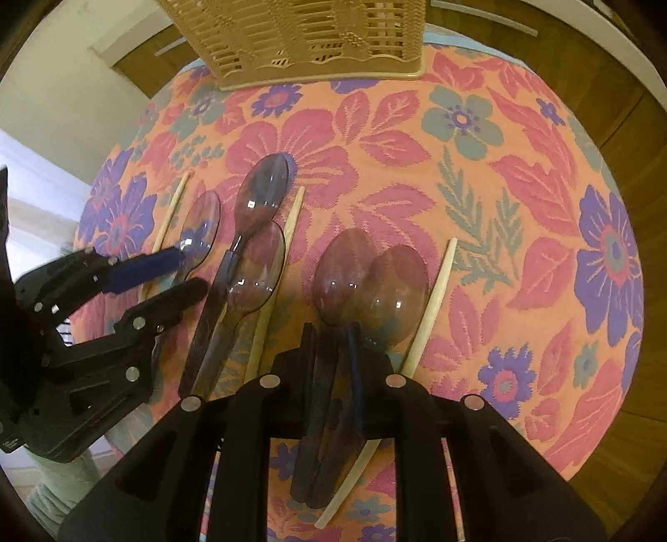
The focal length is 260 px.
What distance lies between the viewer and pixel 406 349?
0.121m

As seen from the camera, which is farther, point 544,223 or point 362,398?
point 544,223

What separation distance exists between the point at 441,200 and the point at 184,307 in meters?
0.158

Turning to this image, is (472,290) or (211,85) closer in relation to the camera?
(472,290)

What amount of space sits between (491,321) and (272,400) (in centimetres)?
11.1

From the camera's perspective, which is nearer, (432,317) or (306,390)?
(306,390)

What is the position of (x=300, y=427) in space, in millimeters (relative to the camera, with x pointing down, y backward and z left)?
(46, -65, 9)

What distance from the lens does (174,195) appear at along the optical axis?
166mm

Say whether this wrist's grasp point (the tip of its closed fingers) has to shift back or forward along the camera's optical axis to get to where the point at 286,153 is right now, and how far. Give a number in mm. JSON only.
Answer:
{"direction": "forward", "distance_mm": 24}

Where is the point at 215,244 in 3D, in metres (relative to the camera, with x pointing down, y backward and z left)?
(-0.017, -0.151, 0.075)

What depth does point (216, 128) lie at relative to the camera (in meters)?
0.172

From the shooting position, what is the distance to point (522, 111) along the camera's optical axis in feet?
0.419

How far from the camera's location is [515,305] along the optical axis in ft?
0.368

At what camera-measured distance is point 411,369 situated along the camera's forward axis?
11.7cm

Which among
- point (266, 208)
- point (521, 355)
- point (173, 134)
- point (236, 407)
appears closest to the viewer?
point (236, 407)

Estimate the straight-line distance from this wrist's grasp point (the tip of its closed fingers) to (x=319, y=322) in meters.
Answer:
0.013

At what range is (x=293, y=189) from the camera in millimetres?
147

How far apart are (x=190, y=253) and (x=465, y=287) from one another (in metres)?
0.169

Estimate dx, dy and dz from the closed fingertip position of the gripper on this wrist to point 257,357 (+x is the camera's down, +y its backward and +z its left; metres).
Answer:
(0.011, -0.003, 0.043)

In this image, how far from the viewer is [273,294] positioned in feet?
0.448

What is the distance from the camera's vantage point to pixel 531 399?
0.100 meters

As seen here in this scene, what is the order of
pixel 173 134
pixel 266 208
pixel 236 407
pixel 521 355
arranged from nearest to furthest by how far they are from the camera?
pixel 236 407 < pixel 521 355 < pixel 266 208 < pixel 173 134

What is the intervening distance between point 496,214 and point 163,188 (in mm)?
243

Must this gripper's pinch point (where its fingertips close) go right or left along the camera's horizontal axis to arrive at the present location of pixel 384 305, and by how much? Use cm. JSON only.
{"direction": "right", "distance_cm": 2.5}

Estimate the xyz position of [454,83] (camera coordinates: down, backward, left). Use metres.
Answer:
(-0.146, -0.142, -0.094)

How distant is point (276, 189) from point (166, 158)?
131mm

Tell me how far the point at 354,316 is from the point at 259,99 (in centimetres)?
18.3
